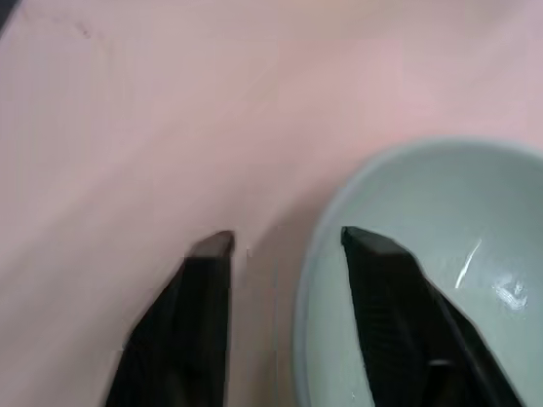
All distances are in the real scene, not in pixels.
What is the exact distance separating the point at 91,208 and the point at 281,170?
0.228ft

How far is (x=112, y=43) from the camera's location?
0.16 meters

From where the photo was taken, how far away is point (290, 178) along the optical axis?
0.488ft

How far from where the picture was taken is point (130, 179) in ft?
0.45

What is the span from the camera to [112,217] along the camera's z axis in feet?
0.43

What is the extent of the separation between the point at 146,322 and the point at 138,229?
68 millimetres

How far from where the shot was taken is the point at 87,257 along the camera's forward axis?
123 millimetres

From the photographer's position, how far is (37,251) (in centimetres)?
12.0

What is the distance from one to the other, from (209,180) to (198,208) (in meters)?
0.01

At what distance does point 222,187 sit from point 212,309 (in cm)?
7.8

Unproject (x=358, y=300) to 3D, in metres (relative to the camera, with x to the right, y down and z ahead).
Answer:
(0.019, 0.022, 0.085)

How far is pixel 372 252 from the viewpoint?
0.08m

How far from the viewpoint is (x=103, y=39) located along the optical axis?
0.522ft

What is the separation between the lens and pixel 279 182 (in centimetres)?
14.7

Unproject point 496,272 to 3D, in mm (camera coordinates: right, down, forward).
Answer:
(82, 25, 138)

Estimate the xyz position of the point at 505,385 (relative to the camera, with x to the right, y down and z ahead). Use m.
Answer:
(0.037, 0.029, 0.060)
